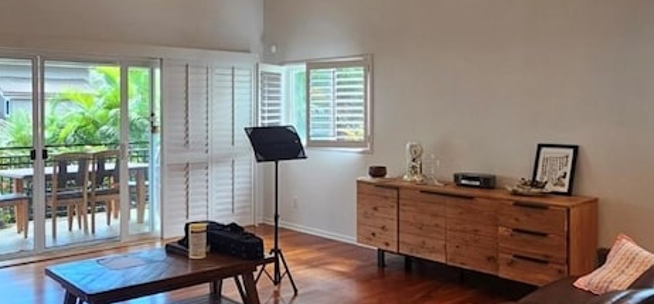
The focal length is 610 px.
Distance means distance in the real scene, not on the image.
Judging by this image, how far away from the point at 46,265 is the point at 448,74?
12.2ft

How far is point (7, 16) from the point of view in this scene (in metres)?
4.91

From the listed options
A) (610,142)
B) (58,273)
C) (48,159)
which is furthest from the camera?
(48,159)

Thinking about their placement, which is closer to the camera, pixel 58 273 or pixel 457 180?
pixel 58 273

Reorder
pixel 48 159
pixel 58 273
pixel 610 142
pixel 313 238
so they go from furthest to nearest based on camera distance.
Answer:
1. pixel 313 238
2. pixel 48 159
3. pixel 610 142
4. pixel 58 273

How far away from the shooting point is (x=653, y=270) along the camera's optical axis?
87.8 inches

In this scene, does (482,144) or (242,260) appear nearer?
(242,260)

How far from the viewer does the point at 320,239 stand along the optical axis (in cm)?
612

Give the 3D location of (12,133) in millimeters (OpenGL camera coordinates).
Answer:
(-2639, 158, -5007)

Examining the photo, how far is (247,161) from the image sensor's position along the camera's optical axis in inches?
260

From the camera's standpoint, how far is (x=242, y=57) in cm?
642

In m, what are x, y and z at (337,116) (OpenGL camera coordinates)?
(0.10, 0.36, -6.00)

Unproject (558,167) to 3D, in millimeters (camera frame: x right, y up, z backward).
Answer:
(1633, -103, -4383)

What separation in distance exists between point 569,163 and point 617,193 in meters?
0.36

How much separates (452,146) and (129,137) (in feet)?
9.77

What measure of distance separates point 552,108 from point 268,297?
2.45m

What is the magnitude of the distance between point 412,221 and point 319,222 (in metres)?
1.63

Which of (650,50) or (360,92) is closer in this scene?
(650,50)

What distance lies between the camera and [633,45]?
13.1 ft

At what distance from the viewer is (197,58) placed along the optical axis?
19.7 feet

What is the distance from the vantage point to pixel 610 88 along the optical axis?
4135 millimetres

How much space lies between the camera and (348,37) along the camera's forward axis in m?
5.84

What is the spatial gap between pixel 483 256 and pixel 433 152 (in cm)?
113
